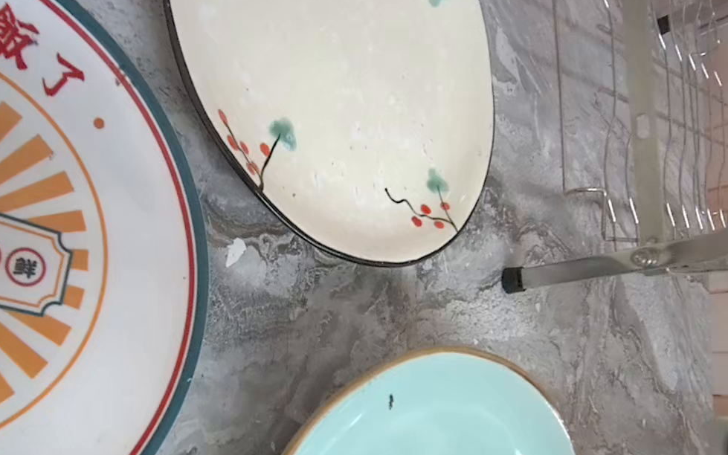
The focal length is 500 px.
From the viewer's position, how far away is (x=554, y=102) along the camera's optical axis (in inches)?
16.34

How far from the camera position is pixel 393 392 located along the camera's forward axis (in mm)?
194

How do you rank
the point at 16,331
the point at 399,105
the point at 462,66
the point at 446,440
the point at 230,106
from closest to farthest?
the point at 16,331, the point at 230,106, the point at 446,440, the point at 399,105, the point at 462,66

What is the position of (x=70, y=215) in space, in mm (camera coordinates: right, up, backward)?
(-97, 3, -157)

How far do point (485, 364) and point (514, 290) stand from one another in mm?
125

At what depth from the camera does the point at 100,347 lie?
0.153 m

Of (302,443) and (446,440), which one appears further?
(446,440)

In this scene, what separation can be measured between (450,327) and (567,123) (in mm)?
210

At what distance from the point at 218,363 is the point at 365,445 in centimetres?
6.7

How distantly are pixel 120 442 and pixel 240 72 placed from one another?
0.140 metres

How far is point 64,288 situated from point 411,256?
15.2cm

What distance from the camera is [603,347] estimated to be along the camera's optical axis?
424 millimetres

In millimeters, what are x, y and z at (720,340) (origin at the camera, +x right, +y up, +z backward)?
(431, -136, -660)

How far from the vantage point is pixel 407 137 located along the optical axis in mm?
276

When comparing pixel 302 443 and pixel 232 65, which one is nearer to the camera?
pixel 302 443

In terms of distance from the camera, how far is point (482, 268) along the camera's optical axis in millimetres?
323

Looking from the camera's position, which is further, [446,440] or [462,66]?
[462,66]

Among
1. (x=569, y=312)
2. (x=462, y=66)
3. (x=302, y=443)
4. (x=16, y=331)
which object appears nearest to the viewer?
(x=16, y=331)

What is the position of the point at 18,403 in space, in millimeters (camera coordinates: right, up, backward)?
(-106, -50, -135)

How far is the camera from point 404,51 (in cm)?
28.5

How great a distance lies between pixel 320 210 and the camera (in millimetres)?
222

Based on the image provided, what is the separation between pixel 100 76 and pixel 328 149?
0.102 meters

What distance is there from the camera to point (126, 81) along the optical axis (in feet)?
0.547
